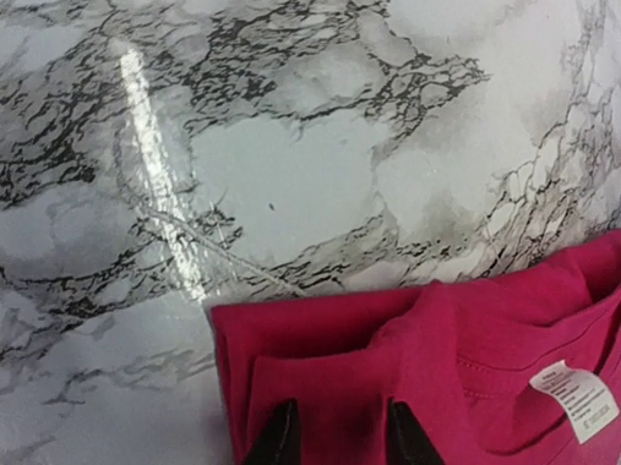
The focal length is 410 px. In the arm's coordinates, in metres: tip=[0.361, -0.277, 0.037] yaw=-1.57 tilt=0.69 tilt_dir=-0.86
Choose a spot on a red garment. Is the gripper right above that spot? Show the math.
Red garment: at (456, 350)
Going straight down, the gripper lands at: (326, 407)
Offset right in the picture ≈ 0.052 m
Offset up in the picture ≈ 0.004 m
Picture right, in the arm's axes = (cos(yaw), sin(yaw)) = (cos(-1.57), sin(-1.57)) = (0.001, -1.000)
Picture up, in the arm's axes = (-sin(yaw), cos(yaw)) = (1.000, 0.001)
Move = offset right * picture right + offset up * picture up = 0.052 * (0.001, -1.000) + 0.004 * (1.000, 0.001) = (0.004, -0.052) m
Target = tip + move = (0.361, -0.277) + (0.004, -0.052) = (0.365, -0.329) m
Length of the move = sqrt(0.004^2 + (-0.052)^2) = 0.052 m
Lined up (within 0.02 m)? 0.052 >= 0.02, so no
